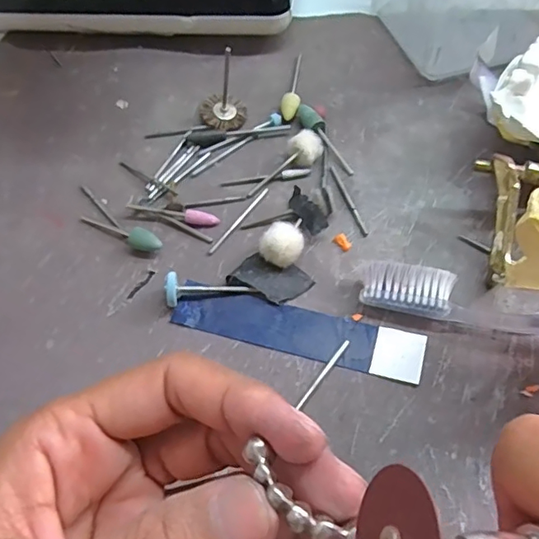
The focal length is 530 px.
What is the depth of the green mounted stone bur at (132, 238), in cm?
24.6
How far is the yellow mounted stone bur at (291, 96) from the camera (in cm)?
28.7
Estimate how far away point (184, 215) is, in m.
0.245
